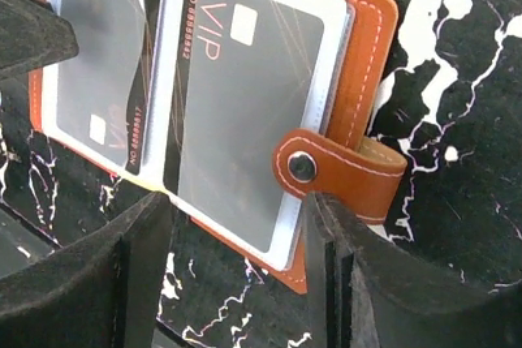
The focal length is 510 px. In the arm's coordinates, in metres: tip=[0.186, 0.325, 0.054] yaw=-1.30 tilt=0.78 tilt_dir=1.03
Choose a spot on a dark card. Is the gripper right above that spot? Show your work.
Dark card: at (250, 47)
Spot straight below the gripper: (279, 173)
Offset right in the picture ≈ -0.012 m
Offset up in the picture ≈ 0.040 m
Picture right, in the arm's axes = (cos(yaw), sin(yaw)) = (cos(-1.30), sin(-1.30)) = (0.267, -0.964)
Picture up, in the arm's axes = (-sin(yaw), cos(yaw)) = (0.964, 0.267)
Move = offset right × picture right + offset up × picture up = -0.012 × (0.267, -0.964) + 0.040 × (0.964, 0.267) = (0.035, 0.022) m
New position = tip + move = (0.186, 0.325) + (0.035, 0.022) = (0.221, 0.347) m
Length of the move = √(0.035² + 0.022²) = 0.041 m
Lined up (within 0.02 m)? 0.041 ≥ 0.02, so no
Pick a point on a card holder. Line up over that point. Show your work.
Card holder: at (343, 163)
Spot straight below the gripper: (279, 173)
Offset right in the picture ≈ 0.025 m
Offset up in the picture ≈ 0.011 m
Picture right, in the arm's axes = (cos(yaw), sin(yaw)) = (cos(-1.30), sin(-1.30)) = (0.267, -0.964)
Picture up, in the arm's axes = (-sin(yaw), cos(yaw)) = (0.964, 0.267)
Move = offset right × picture right + offset up × picture up = 0.025 × (0.267, -0.964) + 0.011 × (0.964, 0.267) = (0.017, -0.021) m
New position = tip + move = (0.186, 0.325) + (0.017, -0.021) = (0.203, 0.304) m
Length of the move = √(0.017² + (-0.021)²) = 0.027 m
Lined up already (within 0.02 m)? 0.027 ≥ 0.02, so no
